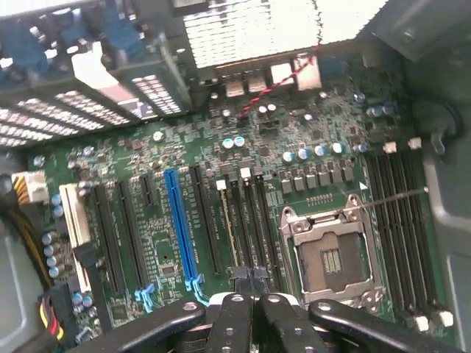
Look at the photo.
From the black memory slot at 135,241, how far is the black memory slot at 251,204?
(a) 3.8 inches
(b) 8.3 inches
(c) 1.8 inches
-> a
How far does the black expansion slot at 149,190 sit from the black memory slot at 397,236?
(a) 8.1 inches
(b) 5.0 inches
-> a
